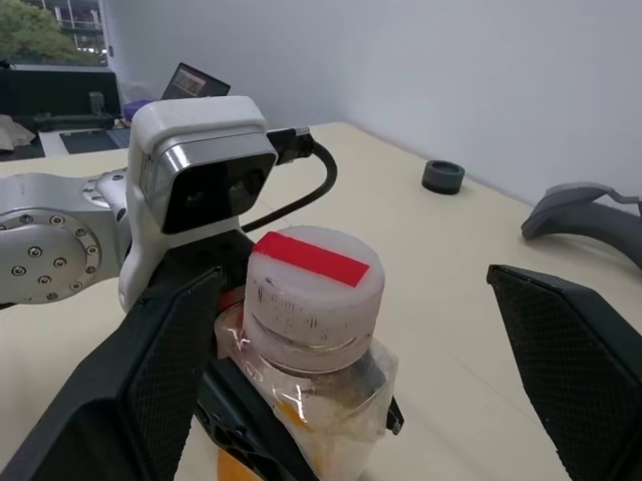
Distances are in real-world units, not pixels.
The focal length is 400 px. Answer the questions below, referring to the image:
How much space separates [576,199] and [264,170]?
48.2 cm

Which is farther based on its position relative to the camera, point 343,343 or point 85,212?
point 85,212

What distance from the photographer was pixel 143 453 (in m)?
0.061

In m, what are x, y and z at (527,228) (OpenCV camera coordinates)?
(0.275, -0.014, 0.511)

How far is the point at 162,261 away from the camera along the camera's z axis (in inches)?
7.11

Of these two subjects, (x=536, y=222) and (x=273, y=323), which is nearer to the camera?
(x=273, y=323)

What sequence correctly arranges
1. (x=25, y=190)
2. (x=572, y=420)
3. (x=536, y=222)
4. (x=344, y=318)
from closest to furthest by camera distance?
(x=572, y=420), (x=344, y=318), (x=25, y=190), (x=536, y=222)

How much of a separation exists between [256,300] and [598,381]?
0.082 meters

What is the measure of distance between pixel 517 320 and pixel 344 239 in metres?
0.058

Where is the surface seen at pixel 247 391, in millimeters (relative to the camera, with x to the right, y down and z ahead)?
(-22, 49, 127)

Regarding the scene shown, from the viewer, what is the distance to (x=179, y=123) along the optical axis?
0.127 meters

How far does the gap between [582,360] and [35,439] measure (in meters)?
0.086

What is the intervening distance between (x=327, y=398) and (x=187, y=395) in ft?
0.185

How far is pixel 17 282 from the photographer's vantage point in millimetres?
186

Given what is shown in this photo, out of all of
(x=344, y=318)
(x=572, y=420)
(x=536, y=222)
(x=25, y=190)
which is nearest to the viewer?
(x=572, y=420)

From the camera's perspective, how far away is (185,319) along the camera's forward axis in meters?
0.076

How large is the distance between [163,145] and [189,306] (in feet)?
0.225

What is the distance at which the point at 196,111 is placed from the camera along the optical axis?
134mm

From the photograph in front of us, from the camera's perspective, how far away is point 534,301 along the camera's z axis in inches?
3.26

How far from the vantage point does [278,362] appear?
118 mm

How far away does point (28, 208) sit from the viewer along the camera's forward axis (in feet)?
0.587

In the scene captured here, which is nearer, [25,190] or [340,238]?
[340,238]

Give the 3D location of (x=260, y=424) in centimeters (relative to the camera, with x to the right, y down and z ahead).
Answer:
(-1.7, 5.8, 12.3)
